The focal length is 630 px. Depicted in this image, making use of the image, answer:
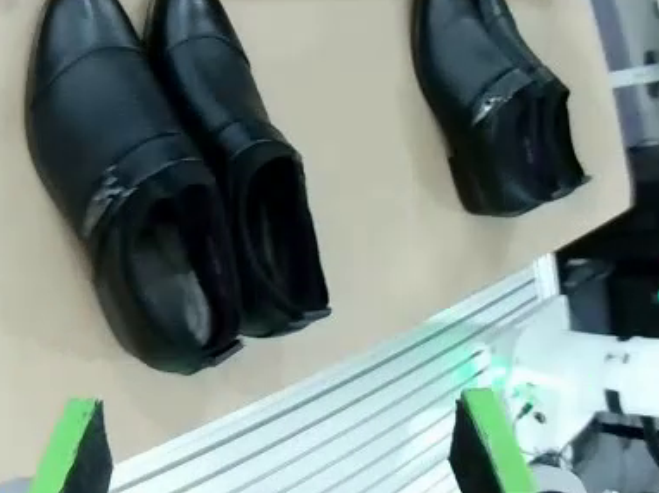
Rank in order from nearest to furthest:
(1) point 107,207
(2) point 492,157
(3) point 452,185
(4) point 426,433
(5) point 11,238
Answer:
(1) point 107,207
(5) point 11,238
(2) point 492,157
(3) point 452,185
(4) point 426,433

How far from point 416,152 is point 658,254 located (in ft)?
4.83

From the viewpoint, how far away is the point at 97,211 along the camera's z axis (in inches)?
13.37

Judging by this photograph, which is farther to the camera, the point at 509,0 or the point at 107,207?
the point at 509,0

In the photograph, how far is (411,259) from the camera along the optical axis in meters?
0.60

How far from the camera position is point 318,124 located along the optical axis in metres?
0.53

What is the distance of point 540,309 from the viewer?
0.99 m

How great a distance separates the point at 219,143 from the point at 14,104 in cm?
14.2

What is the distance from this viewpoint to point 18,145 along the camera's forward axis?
37.0cm

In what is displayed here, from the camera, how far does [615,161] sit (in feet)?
3.05

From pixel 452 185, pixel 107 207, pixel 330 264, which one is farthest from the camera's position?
pixel 452 185

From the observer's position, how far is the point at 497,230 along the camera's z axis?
69.9cm

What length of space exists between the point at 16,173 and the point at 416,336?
1.856 ft

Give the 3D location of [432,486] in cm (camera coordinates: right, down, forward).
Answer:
(14.6, 33.4, 82.0)

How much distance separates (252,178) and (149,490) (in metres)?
0.36

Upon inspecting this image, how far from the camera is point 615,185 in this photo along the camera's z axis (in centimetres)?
92.6

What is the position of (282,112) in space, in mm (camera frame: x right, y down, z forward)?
(-39, -111, 509)

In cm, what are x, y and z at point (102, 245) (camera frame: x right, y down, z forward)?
(-13.0, 0.0, 34.2)

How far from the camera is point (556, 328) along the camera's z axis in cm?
97.4

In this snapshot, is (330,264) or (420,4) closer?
(330,264)

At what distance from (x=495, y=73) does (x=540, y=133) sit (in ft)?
0.26

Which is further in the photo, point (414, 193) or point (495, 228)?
point (495, 228)

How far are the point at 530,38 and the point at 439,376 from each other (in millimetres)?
470
